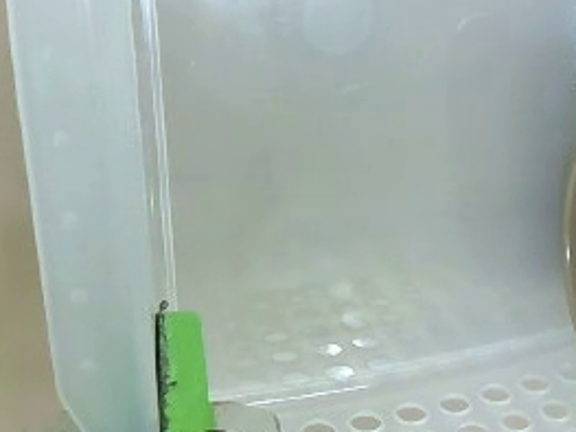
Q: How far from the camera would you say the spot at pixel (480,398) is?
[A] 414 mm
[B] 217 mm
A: B
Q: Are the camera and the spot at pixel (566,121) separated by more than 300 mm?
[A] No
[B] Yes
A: A
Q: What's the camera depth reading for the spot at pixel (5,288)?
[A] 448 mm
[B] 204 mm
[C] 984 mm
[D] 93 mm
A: B
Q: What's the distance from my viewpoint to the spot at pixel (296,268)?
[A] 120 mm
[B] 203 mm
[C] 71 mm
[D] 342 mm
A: B
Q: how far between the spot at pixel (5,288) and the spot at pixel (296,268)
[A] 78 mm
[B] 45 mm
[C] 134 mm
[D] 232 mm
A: A
